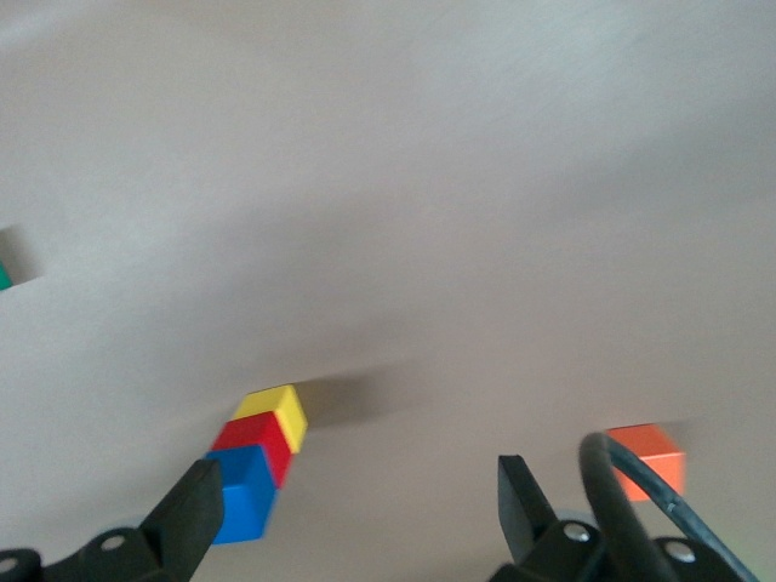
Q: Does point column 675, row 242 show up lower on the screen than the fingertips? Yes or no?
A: no
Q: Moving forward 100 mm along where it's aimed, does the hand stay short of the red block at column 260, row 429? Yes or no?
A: yes
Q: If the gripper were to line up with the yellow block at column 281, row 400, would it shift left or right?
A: left
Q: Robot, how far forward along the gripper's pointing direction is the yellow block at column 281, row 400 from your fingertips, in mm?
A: 268 mm
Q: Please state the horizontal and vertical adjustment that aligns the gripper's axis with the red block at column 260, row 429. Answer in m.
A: 0.097 m left and 0.081 m down
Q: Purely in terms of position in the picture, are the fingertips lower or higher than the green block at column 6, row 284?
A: lower
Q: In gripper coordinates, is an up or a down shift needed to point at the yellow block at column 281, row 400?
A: down
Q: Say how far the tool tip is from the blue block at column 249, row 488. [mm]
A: 207 mm
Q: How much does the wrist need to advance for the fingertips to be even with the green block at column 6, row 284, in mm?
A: 278 mm
